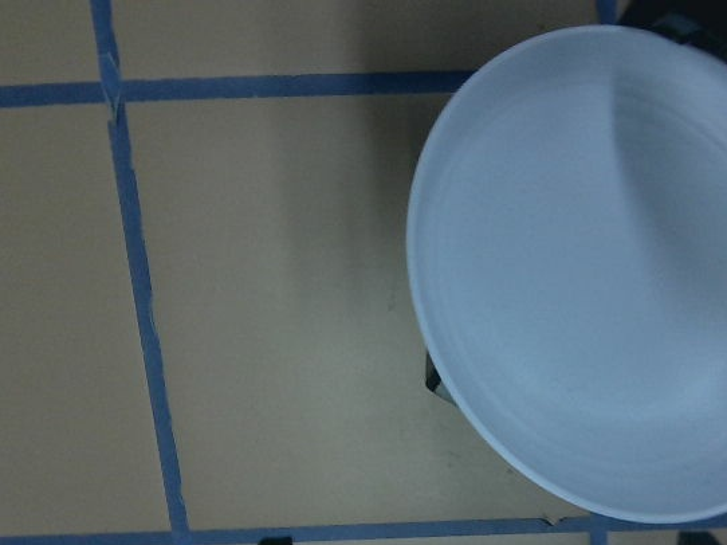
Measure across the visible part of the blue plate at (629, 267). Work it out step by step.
Physical span ≈ 19.7 cm
Edges: (631, 30), (631, 520)
Span in the image = 520 − 30 = 490 px
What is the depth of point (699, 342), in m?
0.289
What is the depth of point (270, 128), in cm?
30.0
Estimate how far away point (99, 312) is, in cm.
32.0
